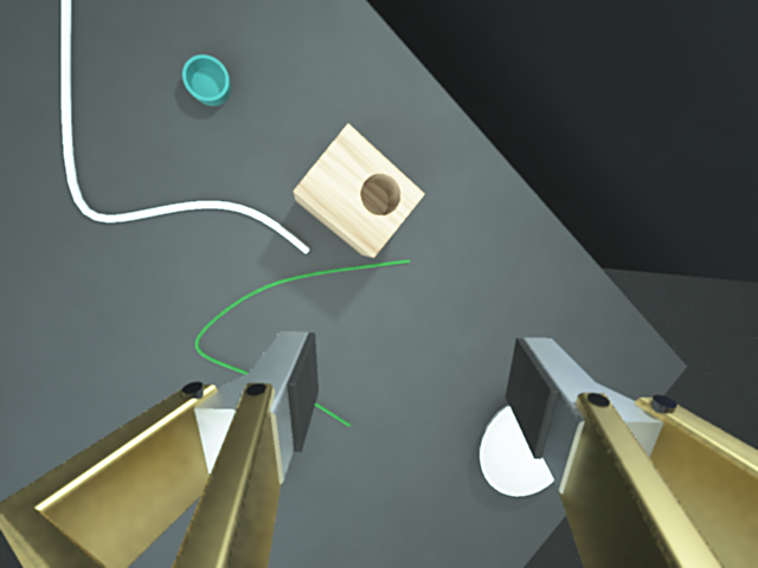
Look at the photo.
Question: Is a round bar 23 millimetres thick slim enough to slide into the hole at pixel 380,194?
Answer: Yep

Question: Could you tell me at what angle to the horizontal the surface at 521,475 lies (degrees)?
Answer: 41 deg

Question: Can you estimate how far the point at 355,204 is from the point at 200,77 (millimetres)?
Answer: 207 millimetres

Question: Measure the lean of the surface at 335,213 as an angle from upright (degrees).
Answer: 90 deg

